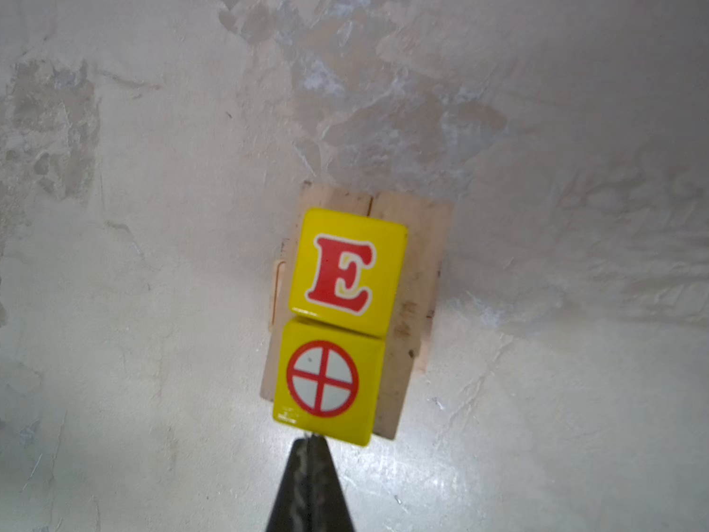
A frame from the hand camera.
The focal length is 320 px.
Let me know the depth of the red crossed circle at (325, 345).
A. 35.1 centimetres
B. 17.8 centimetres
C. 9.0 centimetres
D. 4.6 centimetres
C
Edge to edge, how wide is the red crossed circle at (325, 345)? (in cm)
2.0 centimetres.
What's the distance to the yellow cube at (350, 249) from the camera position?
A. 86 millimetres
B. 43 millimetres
A
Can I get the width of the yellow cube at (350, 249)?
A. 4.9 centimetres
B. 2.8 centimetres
B
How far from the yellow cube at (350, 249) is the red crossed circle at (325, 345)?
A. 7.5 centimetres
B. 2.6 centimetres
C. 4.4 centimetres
B
